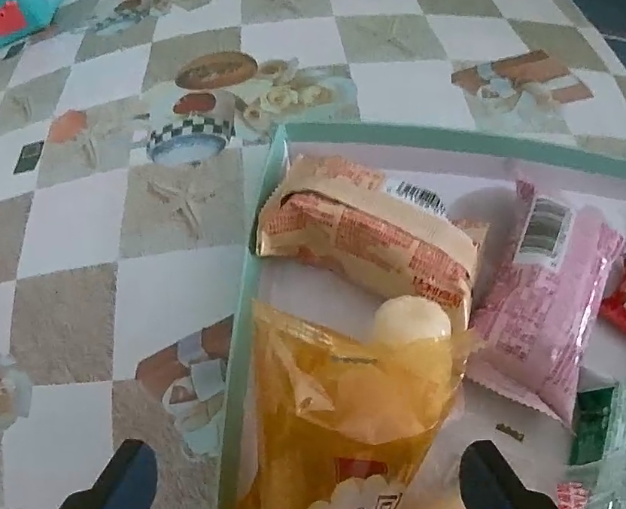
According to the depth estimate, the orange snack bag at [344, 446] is 10 cm from the camera.
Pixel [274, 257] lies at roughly 21 cm from the camera.
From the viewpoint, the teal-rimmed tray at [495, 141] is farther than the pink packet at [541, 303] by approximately 5 cm.
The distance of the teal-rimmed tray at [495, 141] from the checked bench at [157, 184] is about 17 cm.
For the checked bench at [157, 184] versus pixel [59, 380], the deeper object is the checked bench at [157, 184].
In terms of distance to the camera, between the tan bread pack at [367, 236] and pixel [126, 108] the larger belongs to pixel [126, 108].
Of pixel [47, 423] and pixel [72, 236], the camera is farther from pixel [72, 236].
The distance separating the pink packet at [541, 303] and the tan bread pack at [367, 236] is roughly 7 cm.
